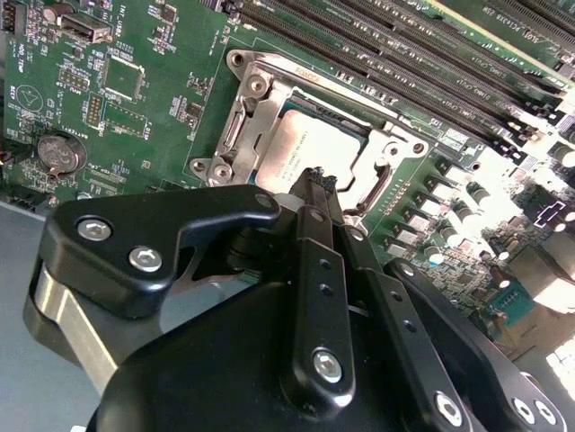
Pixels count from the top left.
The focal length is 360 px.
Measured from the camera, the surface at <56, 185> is 0.19 m away.
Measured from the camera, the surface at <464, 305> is 0.23 m away.
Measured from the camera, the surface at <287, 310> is 0.08 m away.
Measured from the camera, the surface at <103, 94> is 0.16 m away.
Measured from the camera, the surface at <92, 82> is 0.16 m away.
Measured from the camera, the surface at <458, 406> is 0.07 m away.
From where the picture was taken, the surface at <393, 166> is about 0.17 m away.
